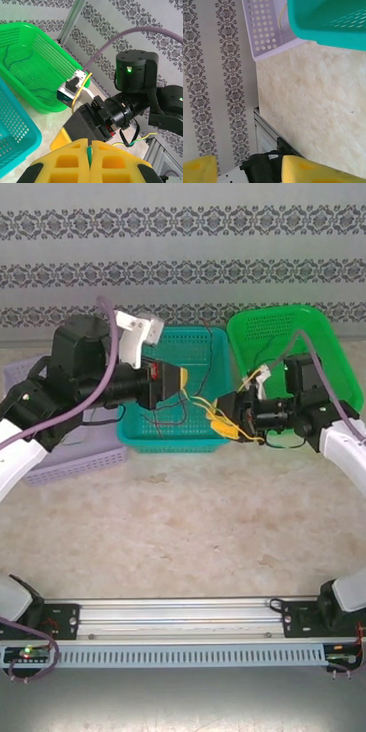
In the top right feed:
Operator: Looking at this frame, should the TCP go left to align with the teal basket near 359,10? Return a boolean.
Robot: False
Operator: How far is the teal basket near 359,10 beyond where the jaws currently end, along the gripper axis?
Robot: 8.3 in
